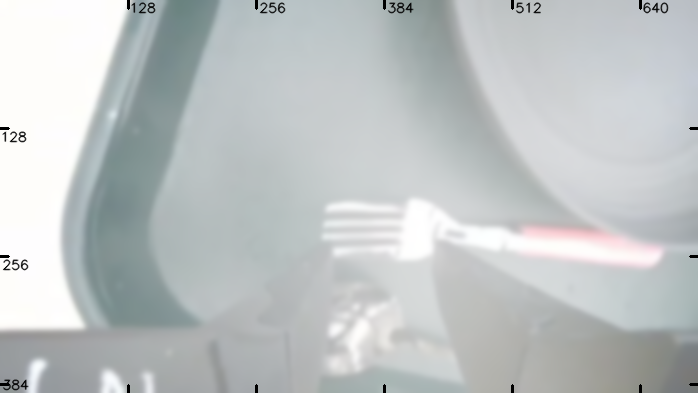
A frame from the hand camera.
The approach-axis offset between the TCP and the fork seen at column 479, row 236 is 0.054m.
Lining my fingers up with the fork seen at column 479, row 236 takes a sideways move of 0.050m to the right.
